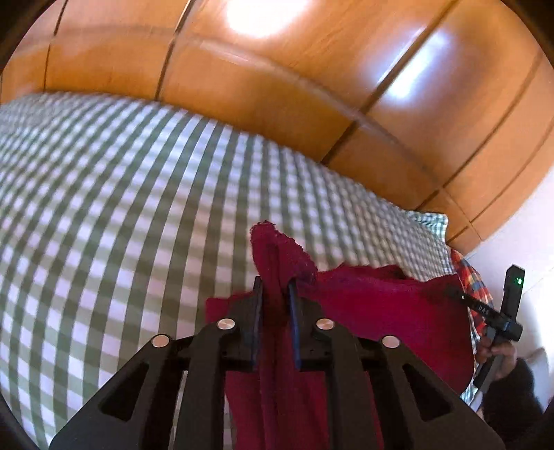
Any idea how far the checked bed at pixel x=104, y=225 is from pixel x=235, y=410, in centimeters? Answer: Around 19.3 centimeters
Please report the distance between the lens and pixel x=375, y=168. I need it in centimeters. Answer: Around 48.3 centimeters
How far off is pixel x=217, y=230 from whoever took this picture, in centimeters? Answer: Around 21.4 centimeters
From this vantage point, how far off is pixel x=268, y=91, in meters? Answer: Around 0.345 meters
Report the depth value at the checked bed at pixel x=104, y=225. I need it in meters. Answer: Around 0.152 meters
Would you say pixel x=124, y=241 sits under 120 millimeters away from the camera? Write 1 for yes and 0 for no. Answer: 0
